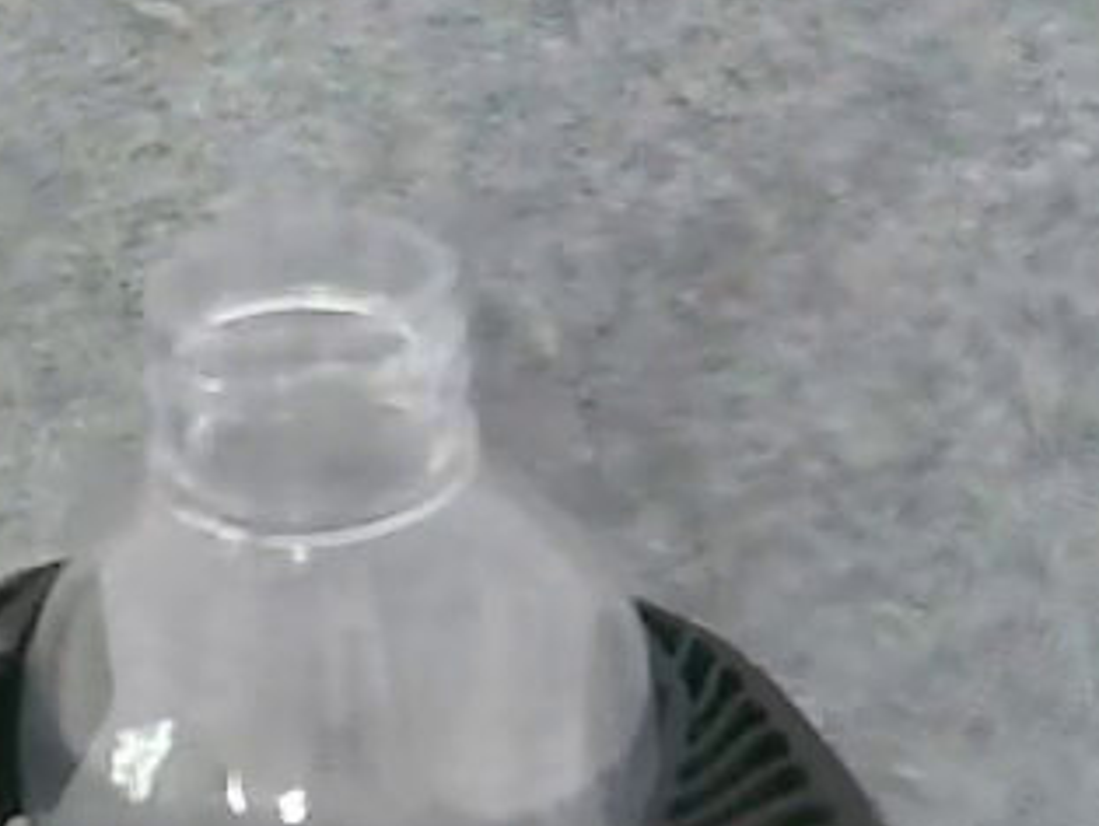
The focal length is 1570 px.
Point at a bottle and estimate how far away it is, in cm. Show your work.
Location: (337, 712)
Endpoints: (26, 708), (649, 708)
Size in the image = 649 - 26 = 623 px
True size ~ 4.9 cm
Distance = focal length * true size / size in the image = 1570 * 4.9 / 623 = 12.3 cm
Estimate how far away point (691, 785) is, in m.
0.109
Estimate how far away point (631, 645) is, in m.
0.124
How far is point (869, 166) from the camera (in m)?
0.297
